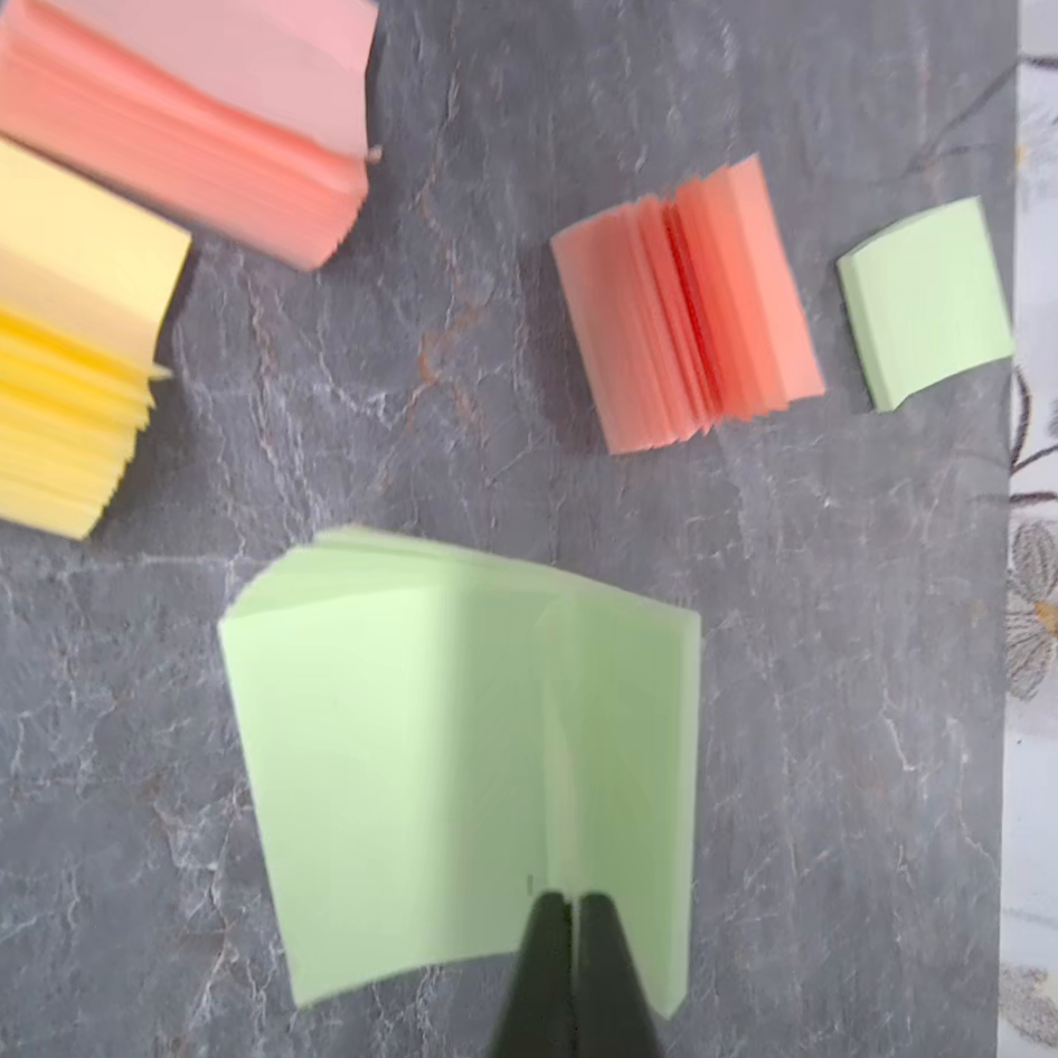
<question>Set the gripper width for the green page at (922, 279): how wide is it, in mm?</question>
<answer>Approximately 83 millimeters</answer>
